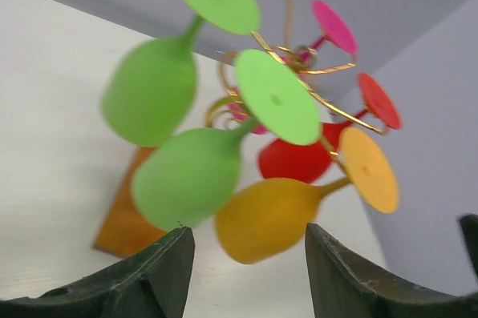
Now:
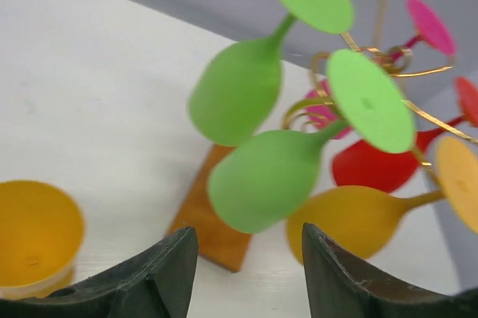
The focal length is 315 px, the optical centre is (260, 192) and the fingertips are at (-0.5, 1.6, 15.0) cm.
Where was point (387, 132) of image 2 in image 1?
[295, 126]
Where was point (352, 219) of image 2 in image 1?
[276, 210]
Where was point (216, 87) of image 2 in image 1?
[130, 87]
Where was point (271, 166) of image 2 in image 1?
[193, 164]
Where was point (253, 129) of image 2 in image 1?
[173, 128]
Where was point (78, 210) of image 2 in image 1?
out of view
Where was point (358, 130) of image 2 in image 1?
[267, 126]
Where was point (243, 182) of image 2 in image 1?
[165, 182]
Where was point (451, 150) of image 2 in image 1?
[355, 140]
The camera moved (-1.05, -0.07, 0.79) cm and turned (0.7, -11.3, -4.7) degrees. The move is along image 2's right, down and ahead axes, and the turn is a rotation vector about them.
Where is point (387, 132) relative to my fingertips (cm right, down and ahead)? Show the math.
Match in image 1: (295, 126)
Lens distortion: small
Corrected for the turn = (295, 126) rotated by (-0.7, 11.3, 4.7) degrees = (365, 133)
Disparity in x = 365 - 387 = -22 px
Pixels from centre = 365 - 260 = 105 px
Depth = (focal length * move right - pixels from centre * move ahead) / disparity = (315 * (-1.05) - 105 * 0.79) / (-22) = (-330.75 - 82.95) / (-22) = -413.7 / (-22) = 18.8 cm
Right of the camera = (x - centre x) * depth / focal length = (387 - 260) * 18.8 / 315 = 7.6 cm
Down from the camera = (y - centre y) * depth / focal length = (132 - 192) * 18.8 / 315 = -3.6 cm
Offset = (right, down, depth) - fingertips = (7.6, -3.6, 18.8) - (-0.5, 1.6, 15.0) = (8.1, -5.2, 3.8) cm
Would the fingertips close on that exact spot? no
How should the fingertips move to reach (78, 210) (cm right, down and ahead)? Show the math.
Match in image 1: out of view, so can't triangulate
Depth: about 25.8 cm
Right of the camera = (x - centre x) * depth / focal length = (78 - 260) * 25.8 / 315 = -14.9 cm
Down from the camera = (y - centre y) * depth / focal length = (210 - 192) * 25.8 / 315 = 1.5 cm
Offset = (right, down, depth) - fingertips = (-14.9, 1.5, 25.8) - (-0.5, 1.6, 15.0) = (-14.4, -0.1, 10.8) cm
Would the fingertips close on that exact spot? no
